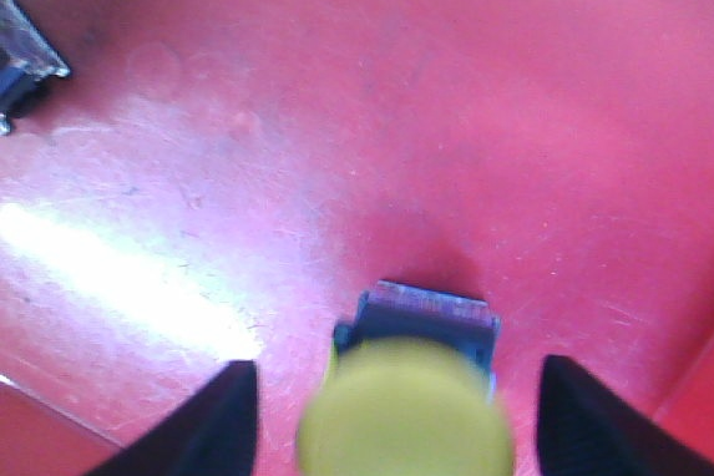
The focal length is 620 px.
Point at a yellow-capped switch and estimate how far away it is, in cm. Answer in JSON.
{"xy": [406, 444], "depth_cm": 10.8}
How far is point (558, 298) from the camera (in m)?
0.179
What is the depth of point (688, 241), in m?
0.175
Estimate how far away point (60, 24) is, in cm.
17.8
